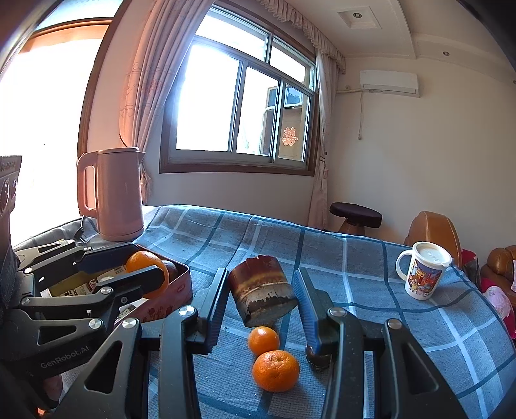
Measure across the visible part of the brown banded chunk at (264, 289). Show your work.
True span ≈ 3.0 cm
Opposite edges: (235, 304), (286, 279)
Span in the image = √((286 − 235)² + (304 − 279)²) = 57 px
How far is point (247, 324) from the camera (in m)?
0.095
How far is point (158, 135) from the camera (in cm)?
101.7
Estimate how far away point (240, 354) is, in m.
0.190
